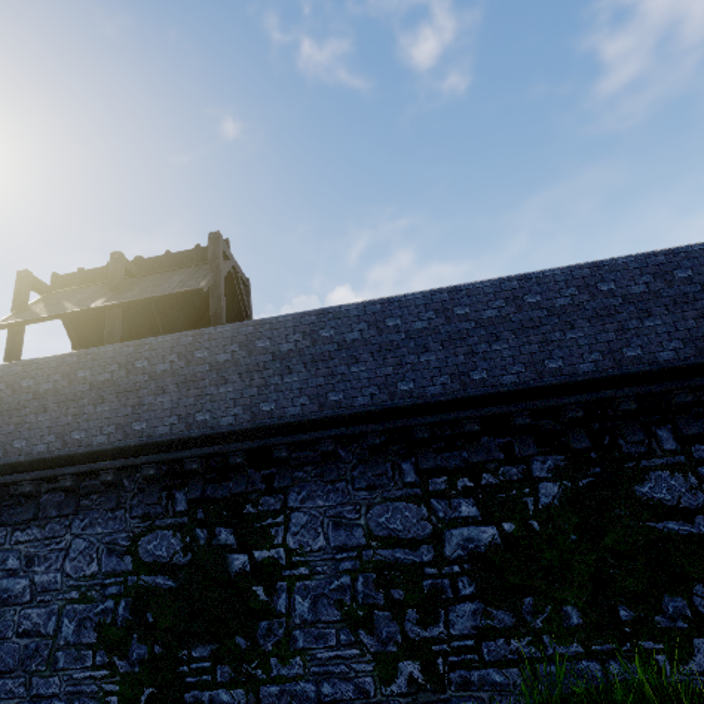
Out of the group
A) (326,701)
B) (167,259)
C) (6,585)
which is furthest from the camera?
(167,259)

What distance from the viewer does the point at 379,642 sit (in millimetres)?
9181

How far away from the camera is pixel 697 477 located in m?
9.69

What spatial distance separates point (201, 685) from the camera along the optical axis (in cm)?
915

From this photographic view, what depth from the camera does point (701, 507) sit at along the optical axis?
952cm

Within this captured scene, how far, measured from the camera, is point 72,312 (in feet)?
38.1

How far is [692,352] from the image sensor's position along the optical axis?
995 centimetres

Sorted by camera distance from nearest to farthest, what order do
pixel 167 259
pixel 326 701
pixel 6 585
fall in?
pixel 326 701
pixel 6 585
pixel 167 259

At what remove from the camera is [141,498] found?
10.4 meters

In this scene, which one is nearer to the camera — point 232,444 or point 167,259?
point 232,444

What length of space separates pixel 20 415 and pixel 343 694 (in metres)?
9.29

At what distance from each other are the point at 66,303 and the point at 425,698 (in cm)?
1251

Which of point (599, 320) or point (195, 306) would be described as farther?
point (195, 306)

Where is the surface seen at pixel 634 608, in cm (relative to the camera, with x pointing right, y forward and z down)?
(493, 908, 450)

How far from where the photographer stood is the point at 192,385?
10647mm

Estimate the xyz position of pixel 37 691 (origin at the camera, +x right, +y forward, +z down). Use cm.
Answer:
(-636, 932, 685)

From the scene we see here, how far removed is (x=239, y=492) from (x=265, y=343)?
3.29 meters

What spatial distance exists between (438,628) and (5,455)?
10.1m

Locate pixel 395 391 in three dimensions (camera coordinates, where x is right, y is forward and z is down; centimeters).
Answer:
(88, 1020, 82)

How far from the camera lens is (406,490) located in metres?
10.0

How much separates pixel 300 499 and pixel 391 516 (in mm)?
1899

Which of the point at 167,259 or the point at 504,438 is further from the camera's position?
the point at 167,259

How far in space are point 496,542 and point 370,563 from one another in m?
2.46
